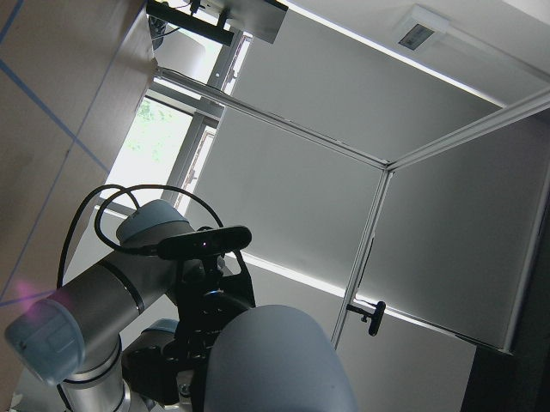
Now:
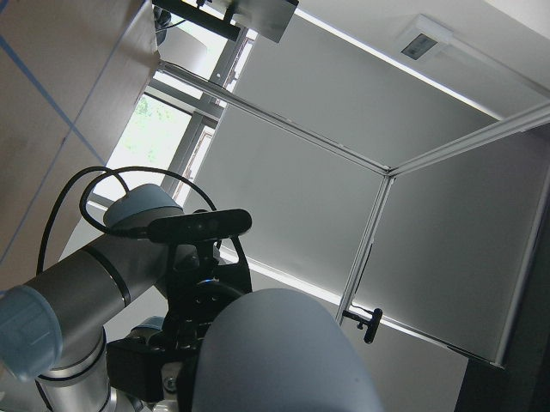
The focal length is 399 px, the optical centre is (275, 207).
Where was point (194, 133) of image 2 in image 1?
[196, 133]
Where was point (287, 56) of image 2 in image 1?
[284, 52]
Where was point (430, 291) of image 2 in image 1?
[436, 281]
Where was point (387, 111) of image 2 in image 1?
[386, 103]
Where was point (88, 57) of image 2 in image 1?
[87, 72]
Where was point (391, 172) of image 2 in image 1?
[390, 166]
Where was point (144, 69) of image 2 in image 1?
[143, 76]
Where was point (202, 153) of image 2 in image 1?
[204, 153]
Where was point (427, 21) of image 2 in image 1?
[423, 11]
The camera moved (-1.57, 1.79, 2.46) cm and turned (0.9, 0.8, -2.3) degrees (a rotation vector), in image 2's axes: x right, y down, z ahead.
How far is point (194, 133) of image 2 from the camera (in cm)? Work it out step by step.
Same point in image 1: (196, 133)
Lens distortion: small
With the camera's turn undone = (196, 133) rotated by (-0.9, -0.8, 2.3) degrees = (193, 136)
Parallax in y = 136 - 133 = 3 px, too small to triangulate
Estimated depth: about 271.1 cm
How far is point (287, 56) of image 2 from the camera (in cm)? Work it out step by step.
Same point in image 1: (284, 52)
Lens distortion: small
With the camera's turn undone = (284, 52) rotated by (-0.9, -0.8, 2.3) degrees = (284, 60)
Parallax in y = 60 - 56 = 4 px, too small to triangulate
Estimated depth: about 264.3 cm
